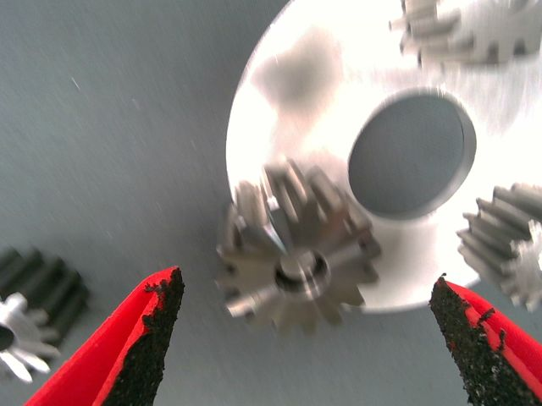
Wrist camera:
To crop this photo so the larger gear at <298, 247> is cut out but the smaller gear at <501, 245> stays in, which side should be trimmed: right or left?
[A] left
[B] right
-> [A] left
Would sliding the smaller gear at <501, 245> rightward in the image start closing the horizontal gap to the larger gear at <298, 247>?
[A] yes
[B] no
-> [B] no
